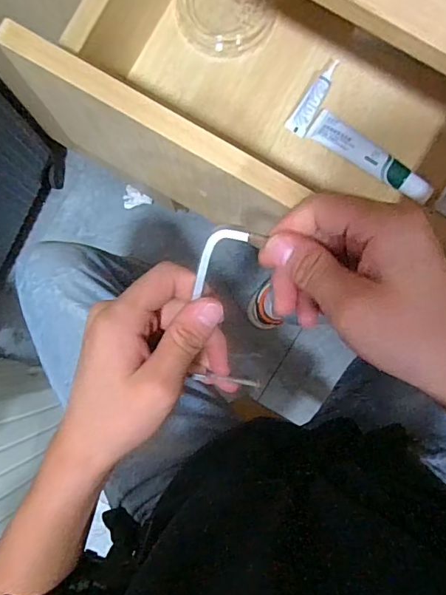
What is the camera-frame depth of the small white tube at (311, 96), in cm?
41.1
